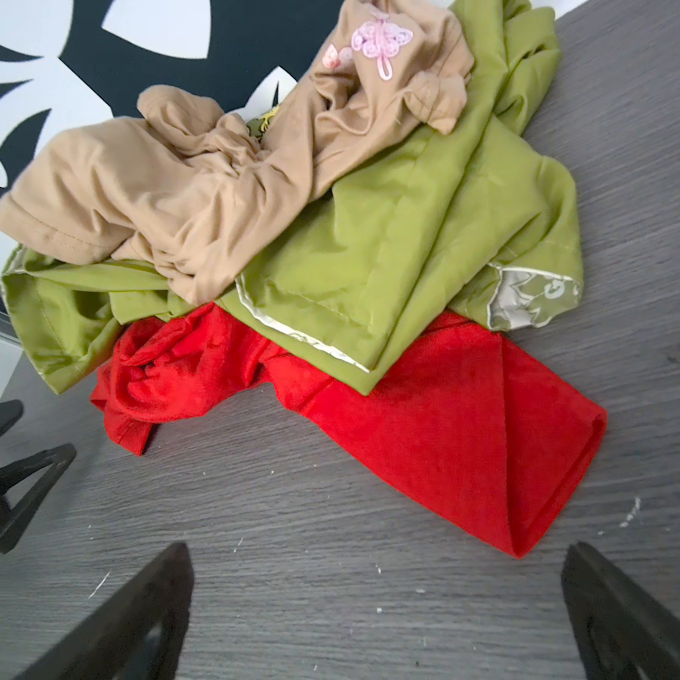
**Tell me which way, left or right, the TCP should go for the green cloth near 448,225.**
right

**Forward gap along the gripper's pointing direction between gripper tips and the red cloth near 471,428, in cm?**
7.3 centimeters ahead.

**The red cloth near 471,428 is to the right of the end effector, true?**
yes

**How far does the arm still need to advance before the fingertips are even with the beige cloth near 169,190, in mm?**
Looks like 188 millimeters.

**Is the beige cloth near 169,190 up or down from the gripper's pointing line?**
You'd move up.

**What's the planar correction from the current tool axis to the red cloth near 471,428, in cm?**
To line the gripper up with the red cloth near 471,428 in its own frame, it should move 4.1 centimeters to the right and 2.1 centimeters down.

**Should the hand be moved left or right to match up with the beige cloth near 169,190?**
I'm going with left.

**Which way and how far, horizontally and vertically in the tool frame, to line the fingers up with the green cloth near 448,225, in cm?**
Shift 3.5 centimeters to the right and 5.1 centimeters up.

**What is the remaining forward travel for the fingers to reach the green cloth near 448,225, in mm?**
Looks like 132 millimeters.

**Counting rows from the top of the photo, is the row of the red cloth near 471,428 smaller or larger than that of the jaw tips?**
The row number is smaller for the red cloth near 471,428.

